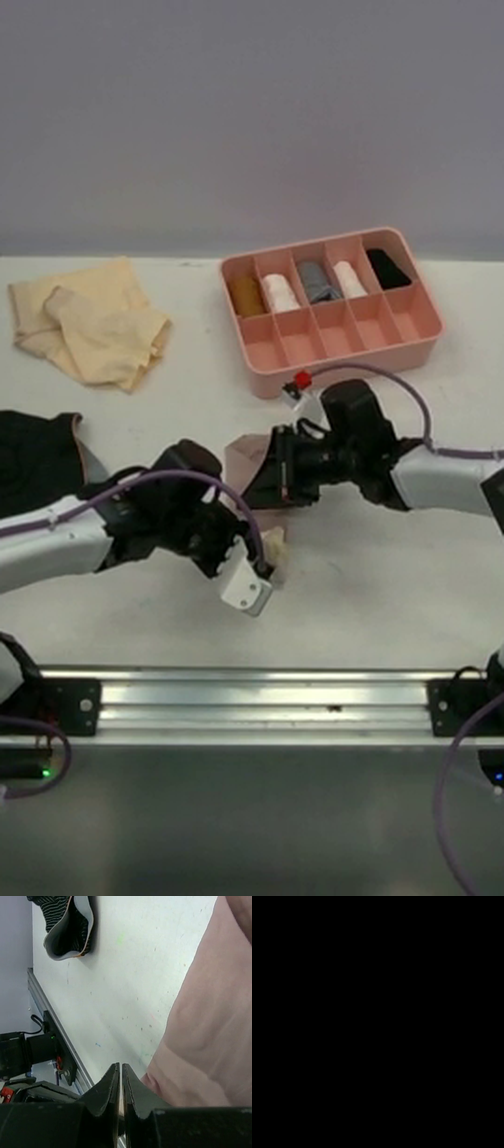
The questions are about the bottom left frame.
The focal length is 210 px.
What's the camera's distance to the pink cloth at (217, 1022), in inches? 5.7in
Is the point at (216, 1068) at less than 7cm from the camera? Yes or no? no
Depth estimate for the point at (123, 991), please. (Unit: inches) 9.5in
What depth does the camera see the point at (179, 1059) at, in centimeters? 17.6cm
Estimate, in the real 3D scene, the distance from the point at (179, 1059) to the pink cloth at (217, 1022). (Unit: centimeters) 4.8cm
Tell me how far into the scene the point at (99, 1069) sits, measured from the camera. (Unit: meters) 0.332m
